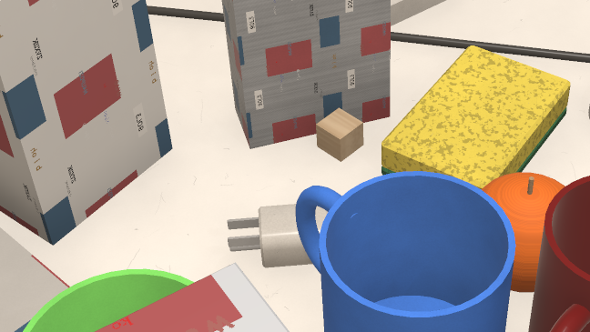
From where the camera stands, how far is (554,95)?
2.149ft

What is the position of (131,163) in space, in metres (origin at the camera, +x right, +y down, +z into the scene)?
(-0.093, -0.002, 0.652)

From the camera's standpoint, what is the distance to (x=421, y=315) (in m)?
0.465

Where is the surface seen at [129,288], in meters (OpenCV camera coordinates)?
(-0.072, 0.054, 0.500)

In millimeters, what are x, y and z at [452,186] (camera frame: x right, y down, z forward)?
(72, 10, 521)

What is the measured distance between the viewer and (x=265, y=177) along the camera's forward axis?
2.155 feet

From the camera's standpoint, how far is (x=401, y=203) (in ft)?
1.757

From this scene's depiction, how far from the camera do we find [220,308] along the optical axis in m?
0.317

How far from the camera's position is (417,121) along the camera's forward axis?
64.5 cm

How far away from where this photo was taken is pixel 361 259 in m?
0.552

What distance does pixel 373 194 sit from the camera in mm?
526

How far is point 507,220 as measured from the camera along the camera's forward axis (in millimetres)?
500
